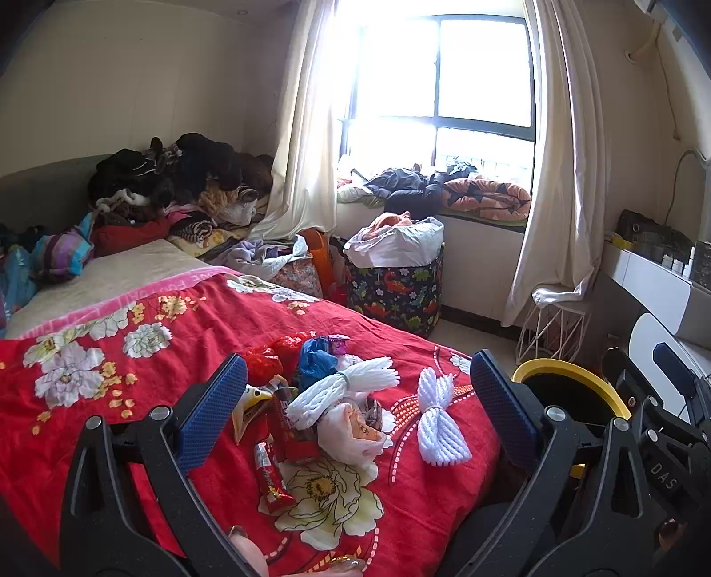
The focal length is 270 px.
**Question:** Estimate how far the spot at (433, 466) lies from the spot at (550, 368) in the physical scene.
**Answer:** Around 0.316 m.

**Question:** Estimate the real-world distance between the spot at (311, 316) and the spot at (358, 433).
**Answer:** Around 0.323 m.

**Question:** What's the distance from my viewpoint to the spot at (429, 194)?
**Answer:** Around 1.481 m.

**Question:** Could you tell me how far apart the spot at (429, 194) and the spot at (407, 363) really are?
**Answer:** Around 1.281 m.

